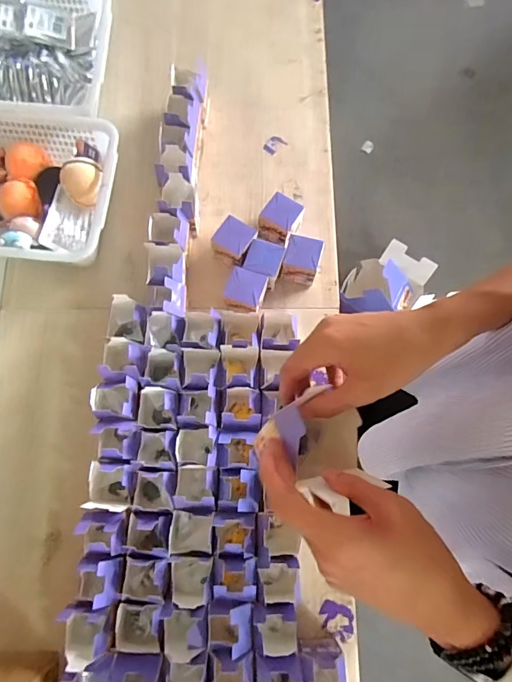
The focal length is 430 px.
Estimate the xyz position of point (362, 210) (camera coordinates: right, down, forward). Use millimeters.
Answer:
(440, -535, 1841)

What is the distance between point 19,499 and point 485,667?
0.663m

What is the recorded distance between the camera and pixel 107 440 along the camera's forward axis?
0.633 metres

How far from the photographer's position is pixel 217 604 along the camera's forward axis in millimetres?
563

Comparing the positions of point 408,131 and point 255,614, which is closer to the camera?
point 255,614

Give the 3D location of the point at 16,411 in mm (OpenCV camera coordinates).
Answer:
(-398, 119, 702)

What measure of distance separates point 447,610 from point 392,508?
65 mm

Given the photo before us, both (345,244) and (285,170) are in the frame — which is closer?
(285,170)

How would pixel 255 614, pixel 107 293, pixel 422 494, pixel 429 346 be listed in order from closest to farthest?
pixel 429 346 → pixel 422 494 → pixel 255 614 → pixel 107 293

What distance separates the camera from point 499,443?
31.3cm

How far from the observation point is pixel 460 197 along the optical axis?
1913 mm

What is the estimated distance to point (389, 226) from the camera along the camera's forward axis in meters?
1.860

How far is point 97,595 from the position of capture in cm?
54.8

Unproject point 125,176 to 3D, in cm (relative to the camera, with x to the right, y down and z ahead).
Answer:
(-24.2, -29.9, 81.5)

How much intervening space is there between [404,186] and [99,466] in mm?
1758

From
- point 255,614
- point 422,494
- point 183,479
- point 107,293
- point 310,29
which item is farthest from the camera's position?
point 310,29

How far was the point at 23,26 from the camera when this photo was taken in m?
0.811

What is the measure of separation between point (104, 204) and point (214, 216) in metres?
0.198

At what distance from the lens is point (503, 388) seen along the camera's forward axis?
35.1 cm

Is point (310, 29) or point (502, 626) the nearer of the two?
point (502, 626)

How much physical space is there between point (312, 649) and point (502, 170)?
2.056 metres

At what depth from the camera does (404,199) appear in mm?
1889

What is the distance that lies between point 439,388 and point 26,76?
2.840 feet
